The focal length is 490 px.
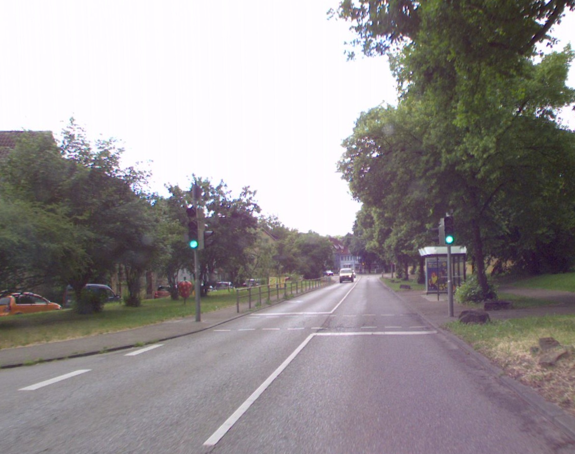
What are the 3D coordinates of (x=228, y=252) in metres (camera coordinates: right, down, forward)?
(-3.23, 1.54, 29.91)

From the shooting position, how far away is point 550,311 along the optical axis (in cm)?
1444

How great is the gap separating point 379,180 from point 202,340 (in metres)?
10.0

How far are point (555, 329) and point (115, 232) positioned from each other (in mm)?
14920

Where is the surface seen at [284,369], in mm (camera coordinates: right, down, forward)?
(3, 2373, 8213)

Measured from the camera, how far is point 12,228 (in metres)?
15.6

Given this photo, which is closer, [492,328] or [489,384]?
[489,384]

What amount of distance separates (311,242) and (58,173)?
6058 centimetres

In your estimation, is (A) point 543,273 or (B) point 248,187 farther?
(A) point 543,273

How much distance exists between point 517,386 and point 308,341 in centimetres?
624

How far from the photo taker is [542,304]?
16.9 metres

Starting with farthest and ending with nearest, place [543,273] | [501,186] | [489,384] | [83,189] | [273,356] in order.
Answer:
1. [543,273]
2. [501,186]
3. [83,189]
4. [273,356]
5. [489,384]

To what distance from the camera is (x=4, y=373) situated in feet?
30.1

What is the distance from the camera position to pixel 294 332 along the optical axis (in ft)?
43.9

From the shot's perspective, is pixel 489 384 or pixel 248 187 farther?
pixel 248 187

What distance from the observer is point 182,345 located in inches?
463

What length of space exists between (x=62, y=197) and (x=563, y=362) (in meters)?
17.9

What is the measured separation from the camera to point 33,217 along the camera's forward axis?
53.1 feet

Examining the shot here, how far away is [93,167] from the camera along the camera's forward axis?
20561 mm

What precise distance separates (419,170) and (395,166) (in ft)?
2.87

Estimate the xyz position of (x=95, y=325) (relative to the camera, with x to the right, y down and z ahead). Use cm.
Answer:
(-575, 305, 1606)

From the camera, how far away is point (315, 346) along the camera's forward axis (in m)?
10.3

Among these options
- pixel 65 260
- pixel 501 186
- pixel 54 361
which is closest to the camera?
pixel 54 361
